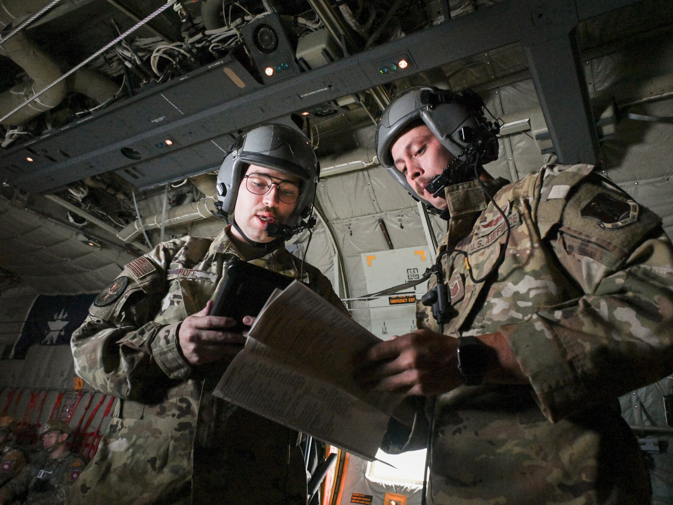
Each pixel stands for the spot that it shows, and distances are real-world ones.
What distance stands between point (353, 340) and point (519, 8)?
7.25 feet

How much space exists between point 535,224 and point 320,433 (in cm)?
82

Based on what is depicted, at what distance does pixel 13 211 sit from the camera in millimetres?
4881

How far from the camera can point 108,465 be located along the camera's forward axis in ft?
4.31

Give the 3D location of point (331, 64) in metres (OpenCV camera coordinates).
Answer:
(-0.03, -1.35, 2.62)

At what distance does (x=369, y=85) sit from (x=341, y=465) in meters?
3.68

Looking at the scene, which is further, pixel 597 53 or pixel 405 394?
pixel 597 53

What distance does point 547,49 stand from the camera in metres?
2.08

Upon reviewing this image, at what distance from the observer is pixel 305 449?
3045 mm

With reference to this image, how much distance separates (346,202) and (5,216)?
4613mm

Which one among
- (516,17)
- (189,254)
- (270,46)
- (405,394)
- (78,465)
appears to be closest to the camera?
(405,394)

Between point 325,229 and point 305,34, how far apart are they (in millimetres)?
2338

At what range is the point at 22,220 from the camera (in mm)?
5034

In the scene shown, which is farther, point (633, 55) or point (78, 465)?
point (78, 465)

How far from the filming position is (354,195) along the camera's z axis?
4251mm

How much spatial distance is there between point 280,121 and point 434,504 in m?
2.85

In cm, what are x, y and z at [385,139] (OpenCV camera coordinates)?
(24, -55, 176)

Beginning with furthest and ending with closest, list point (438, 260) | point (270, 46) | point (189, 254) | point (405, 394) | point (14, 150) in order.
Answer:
point (14, 150)
point (270, 46)
point (189, 254)
point (438, 260)
point (405, 394)

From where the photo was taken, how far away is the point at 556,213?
0.97 metres

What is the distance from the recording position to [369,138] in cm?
389

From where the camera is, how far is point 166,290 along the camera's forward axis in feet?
5.41

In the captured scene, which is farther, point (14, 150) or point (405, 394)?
point (14, 150)

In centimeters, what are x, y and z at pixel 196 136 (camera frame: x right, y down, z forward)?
(-129, -107, 337)
